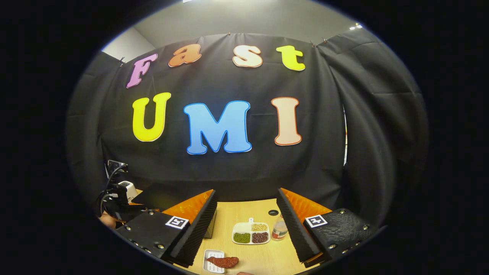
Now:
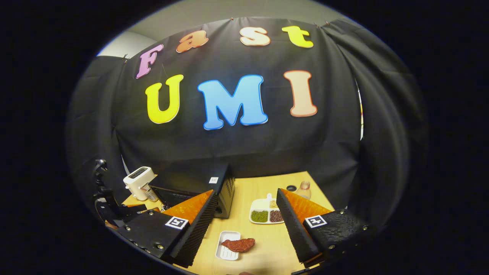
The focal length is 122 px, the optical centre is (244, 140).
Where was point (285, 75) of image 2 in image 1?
[273, 101]
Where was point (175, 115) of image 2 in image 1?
[159, 136]
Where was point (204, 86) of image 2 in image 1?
[190, 109]
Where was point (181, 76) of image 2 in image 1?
[168, 94]
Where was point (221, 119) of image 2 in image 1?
[205, 145]
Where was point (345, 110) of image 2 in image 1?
[330, 137]
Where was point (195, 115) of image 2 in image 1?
[179, 138]
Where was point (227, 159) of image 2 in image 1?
[208, 184]
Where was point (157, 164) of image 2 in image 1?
[139, 181]
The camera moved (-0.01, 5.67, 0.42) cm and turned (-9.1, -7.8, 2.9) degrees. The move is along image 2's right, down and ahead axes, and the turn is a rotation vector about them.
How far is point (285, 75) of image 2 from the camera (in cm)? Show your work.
Same point in image 1: (273, 101)
Lens distortion: too large to triangulate
Estimated depth ~ 51.1 cm
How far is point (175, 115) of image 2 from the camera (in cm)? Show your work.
Same point in image 1: (159, 136)
Lens distortion: too large to triangulate
Estimated depth ~ 58.6 cm
